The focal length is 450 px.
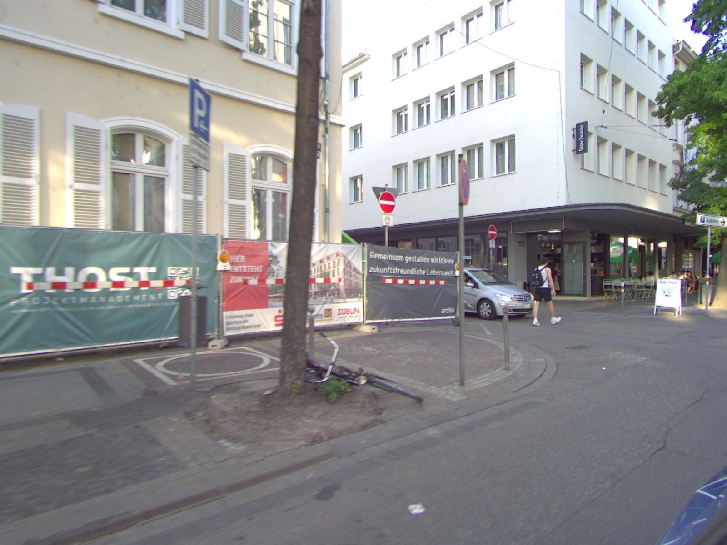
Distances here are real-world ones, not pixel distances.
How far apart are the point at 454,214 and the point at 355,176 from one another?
8715 mm

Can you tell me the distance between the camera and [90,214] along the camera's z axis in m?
7.36

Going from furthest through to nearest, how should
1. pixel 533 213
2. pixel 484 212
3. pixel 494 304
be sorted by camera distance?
pixel 484 212 → pixel 533 213 → pixel 494 304

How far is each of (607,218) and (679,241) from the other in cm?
1195

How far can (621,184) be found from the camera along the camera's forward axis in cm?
2181

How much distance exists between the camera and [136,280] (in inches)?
286

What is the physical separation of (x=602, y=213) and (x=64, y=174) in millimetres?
18618

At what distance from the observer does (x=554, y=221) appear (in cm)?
1890

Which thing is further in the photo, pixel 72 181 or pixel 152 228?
pixel 152 228

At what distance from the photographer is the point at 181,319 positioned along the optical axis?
212 inches

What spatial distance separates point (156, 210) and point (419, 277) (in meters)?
6.38

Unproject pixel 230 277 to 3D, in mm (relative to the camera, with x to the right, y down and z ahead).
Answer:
(-2517, 85, 8462)

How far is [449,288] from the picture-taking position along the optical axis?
12.5 metres

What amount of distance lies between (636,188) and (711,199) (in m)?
5.97

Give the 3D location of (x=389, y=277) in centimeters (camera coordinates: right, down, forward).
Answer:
(62, 12, 1099)

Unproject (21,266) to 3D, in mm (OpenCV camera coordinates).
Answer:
(-4867, -81, 6260)

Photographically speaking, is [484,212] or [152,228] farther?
[484,212]

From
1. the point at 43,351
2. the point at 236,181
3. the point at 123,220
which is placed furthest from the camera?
the point at 236,181

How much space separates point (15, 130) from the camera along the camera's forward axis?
6.71 m

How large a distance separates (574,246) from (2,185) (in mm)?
20305

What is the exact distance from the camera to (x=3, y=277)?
6.12 meters

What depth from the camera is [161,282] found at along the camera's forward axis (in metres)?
7.55
